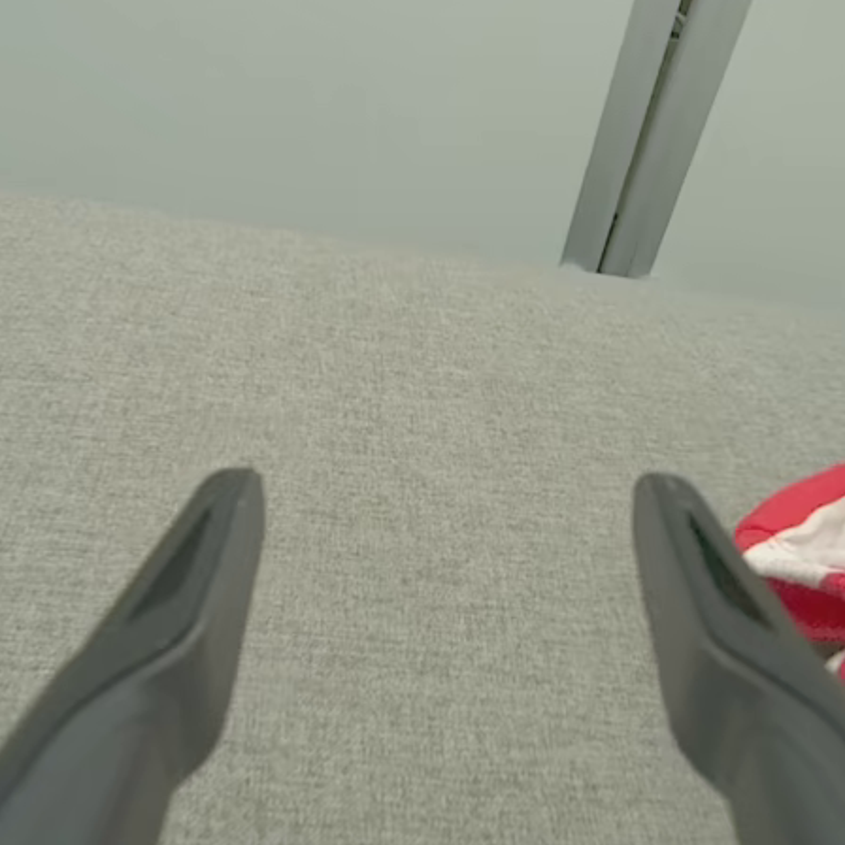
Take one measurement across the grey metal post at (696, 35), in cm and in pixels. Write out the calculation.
Actual span ≈ 7.8 cm
Endpoints: (631, 14), (735, 48)
Span in the image = √((735 - 631)² + (48 - 14)²) = 109 px
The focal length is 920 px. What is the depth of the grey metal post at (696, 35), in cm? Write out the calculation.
Distance from the camera = focal length × actual span / span in the image = 920 × 7.8 / 109 = 65.8 cm
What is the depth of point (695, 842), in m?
0.182
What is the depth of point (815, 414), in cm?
32.2
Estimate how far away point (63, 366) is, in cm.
27.1
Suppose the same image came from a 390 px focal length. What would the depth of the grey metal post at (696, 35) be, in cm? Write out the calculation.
Distance from the camera = focal length × actual span / span in the image = 390 × 7.8 / 109 = 27.9 cm
